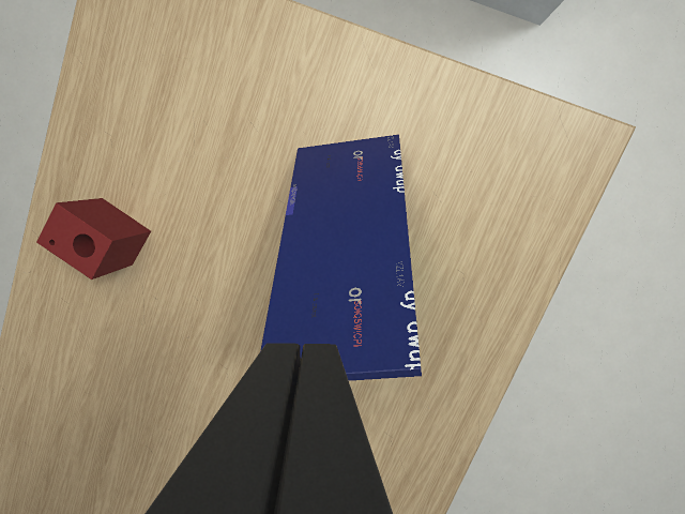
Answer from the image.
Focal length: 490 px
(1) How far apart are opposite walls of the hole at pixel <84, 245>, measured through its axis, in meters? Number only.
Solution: 0.02
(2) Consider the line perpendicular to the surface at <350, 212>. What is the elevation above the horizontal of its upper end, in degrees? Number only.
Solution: 34
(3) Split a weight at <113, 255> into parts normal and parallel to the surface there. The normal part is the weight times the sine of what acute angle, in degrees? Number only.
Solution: 0
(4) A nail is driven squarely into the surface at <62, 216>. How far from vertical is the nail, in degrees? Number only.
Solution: 1
